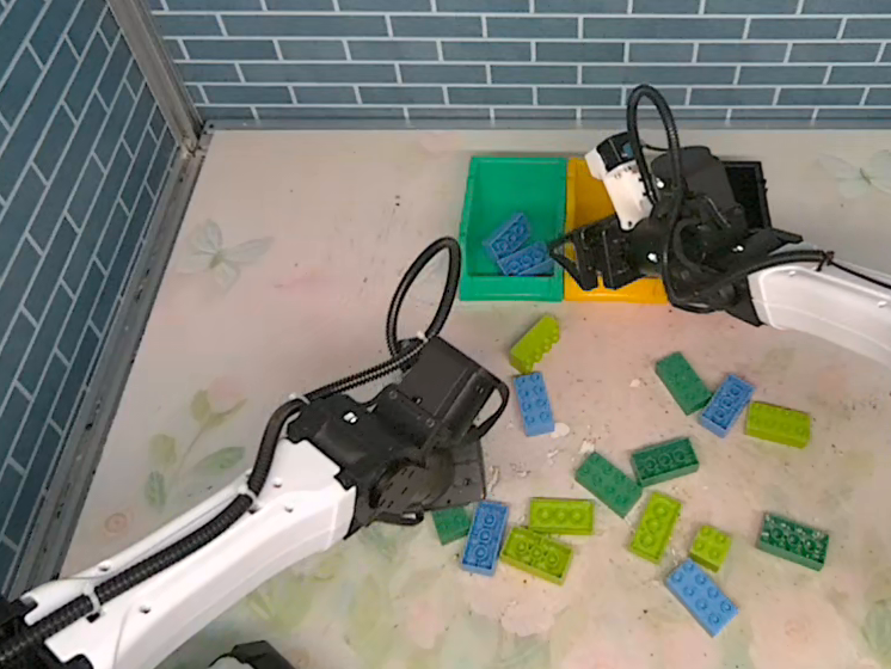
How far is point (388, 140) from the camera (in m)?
1.235
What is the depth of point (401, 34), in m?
1.152
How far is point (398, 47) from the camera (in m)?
1.172
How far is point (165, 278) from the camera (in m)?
1.074
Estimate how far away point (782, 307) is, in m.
0.695
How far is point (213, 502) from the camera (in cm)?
51.3
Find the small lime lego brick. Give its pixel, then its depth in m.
(712, 547), 0.853 m
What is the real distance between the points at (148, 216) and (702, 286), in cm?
81.3
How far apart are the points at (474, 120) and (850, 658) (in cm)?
81.7
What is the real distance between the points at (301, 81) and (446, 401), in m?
0.708
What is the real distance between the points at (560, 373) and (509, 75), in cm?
43.0
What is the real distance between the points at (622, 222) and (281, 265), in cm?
47.1
